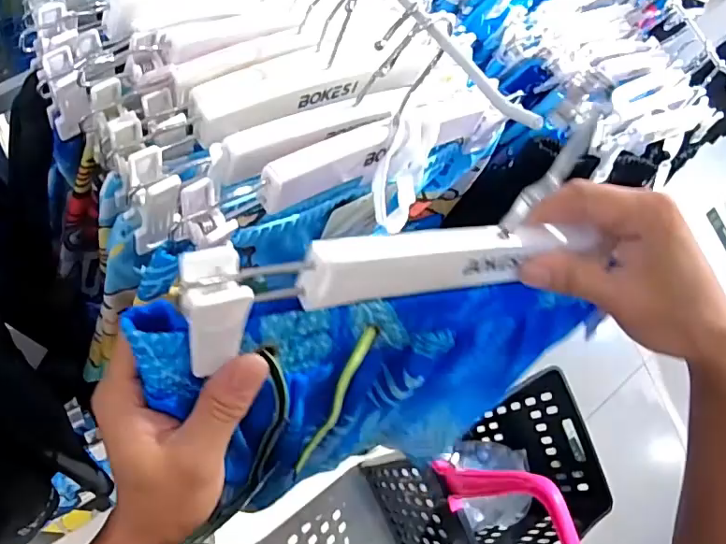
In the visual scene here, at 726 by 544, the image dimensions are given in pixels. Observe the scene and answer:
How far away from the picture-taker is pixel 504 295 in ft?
1.107

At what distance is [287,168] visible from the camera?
0.871 feet

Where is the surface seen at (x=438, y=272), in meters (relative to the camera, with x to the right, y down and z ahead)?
(0.035, -0.001, 0.267)

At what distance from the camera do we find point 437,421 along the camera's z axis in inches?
21.19

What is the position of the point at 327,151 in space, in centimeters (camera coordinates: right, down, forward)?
(-1.6, -6.0, 27.7)

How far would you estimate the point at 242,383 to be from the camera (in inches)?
9.56

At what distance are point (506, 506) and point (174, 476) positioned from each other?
4.870ft

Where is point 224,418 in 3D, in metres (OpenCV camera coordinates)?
(-0.062, 0.065, 0.245)

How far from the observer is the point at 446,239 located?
0.839ft

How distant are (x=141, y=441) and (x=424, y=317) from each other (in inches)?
6.35

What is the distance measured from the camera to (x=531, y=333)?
401 mm

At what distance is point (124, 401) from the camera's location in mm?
242

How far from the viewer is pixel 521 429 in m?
1.515

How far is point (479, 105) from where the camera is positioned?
1.129ft
